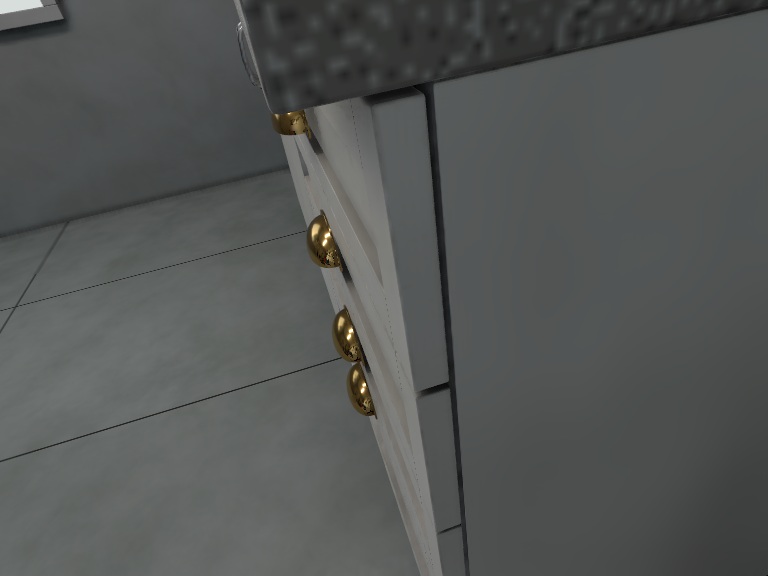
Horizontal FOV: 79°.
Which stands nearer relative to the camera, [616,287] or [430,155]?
[430,155]

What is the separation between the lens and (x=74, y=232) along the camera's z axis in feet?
7.056

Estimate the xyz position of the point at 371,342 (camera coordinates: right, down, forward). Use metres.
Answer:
(-0.011, 0.047, 0.403)

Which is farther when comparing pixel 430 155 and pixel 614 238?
pixel 614 238

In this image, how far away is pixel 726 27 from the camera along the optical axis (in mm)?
160

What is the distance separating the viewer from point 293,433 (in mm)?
1070

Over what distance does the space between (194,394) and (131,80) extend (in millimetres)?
1548

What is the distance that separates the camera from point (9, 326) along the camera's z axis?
159.5 cm

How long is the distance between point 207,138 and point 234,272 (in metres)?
0.921

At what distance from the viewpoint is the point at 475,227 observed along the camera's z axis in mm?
176

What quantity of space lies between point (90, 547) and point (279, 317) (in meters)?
0.706

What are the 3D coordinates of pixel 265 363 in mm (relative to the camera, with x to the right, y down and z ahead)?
(-322, 205, 1269)

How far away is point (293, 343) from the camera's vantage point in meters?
1.319

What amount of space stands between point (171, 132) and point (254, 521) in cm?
187.9

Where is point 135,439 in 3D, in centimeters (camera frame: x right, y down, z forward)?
(-59.6, 36.3, 112.1)

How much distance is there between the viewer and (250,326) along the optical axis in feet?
4.620

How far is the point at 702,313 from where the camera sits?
0.247m

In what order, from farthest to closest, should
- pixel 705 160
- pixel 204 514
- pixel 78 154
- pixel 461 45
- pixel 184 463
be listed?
pixel 78 154, pixel 184 463, pixel 204 514, pixel 705 160, pixel 461 45

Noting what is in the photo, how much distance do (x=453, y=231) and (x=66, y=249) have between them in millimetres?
2317

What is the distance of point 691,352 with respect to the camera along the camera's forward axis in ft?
0.869

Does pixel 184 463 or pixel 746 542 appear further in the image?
pixel 184 463

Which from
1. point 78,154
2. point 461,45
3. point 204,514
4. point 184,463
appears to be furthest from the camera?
point 78,154

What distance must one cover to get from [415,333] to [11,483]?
1298 mm
